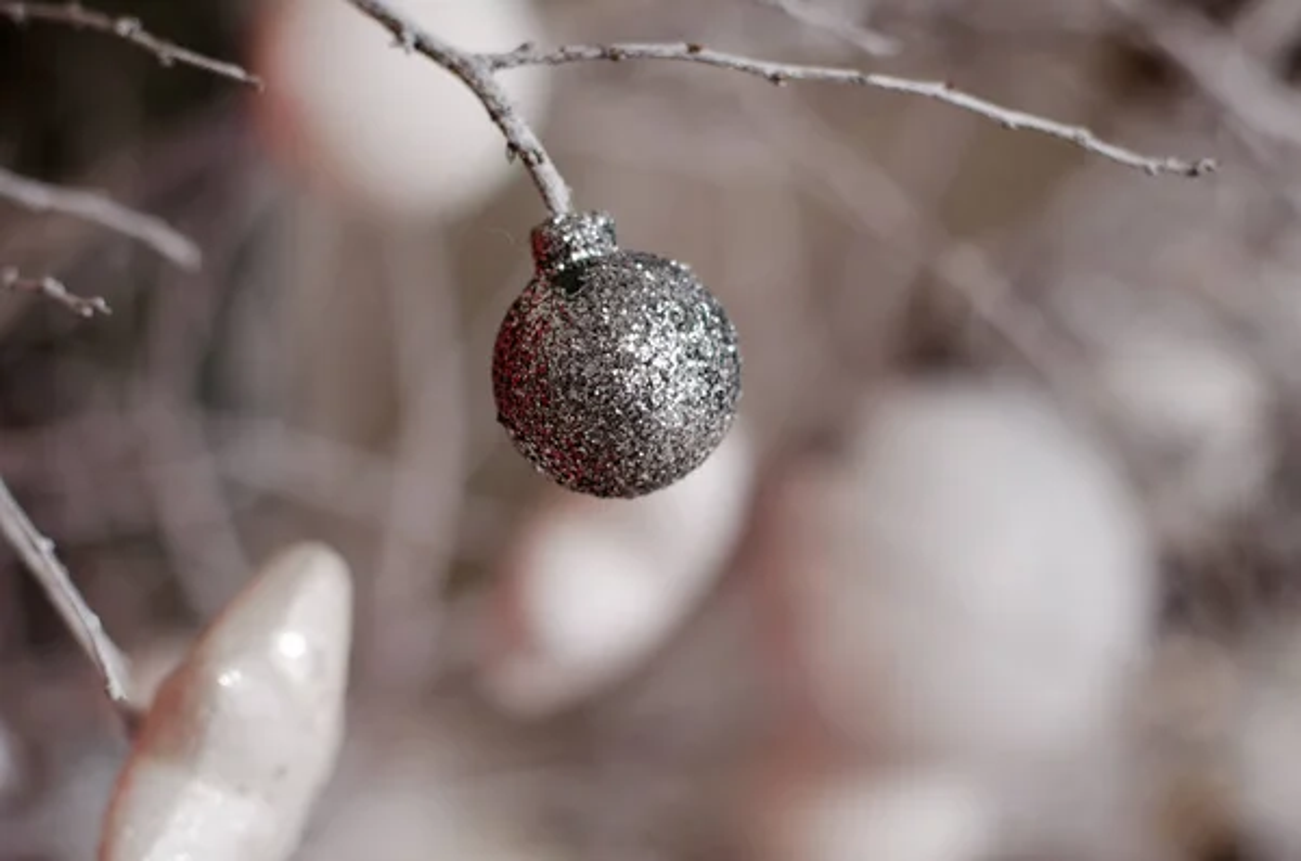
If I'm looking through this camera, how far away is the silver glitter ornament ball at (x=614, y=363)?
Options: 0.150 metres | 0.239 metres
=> 0.239 metres
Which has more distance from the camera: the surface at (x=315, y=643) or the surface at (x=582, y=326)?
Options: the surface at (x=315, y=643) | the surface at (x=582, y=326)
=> the surface at (x=315, y=643)
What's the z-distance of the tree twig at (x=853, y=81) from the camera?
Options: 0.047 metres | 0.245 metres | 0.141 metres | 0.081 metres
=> 0.245 metres
